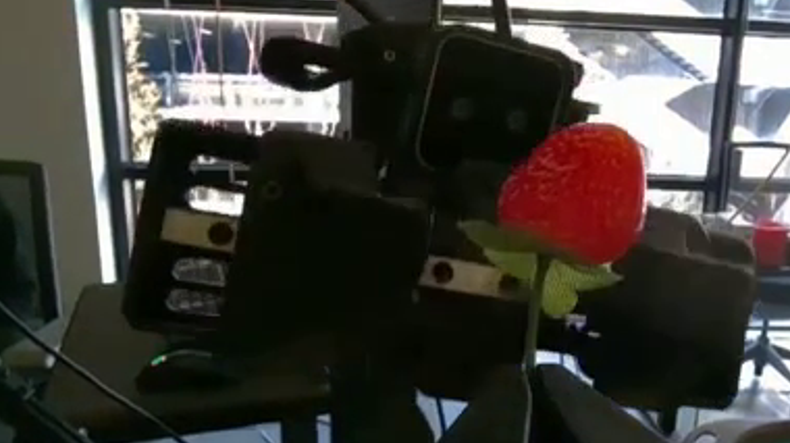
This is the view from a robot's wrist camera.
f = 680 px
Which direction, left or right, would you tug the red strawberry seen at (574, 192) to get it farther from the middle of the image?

right

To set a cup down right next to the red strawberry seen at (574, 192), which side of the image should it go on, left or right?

right

